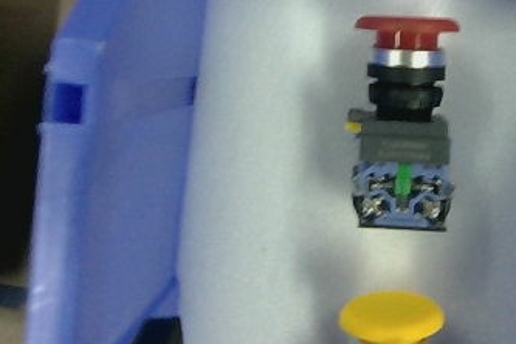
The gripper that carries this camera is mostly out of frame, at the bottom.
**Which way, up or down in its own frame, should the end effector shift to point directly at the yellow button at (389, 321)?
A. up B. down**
B.

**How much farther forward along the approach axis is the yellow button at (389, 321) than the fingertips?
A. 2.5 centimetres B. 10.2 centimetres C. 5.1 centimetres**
B.

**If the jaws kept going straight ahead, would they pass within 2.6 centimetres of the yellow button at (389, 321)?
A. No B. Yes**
A.

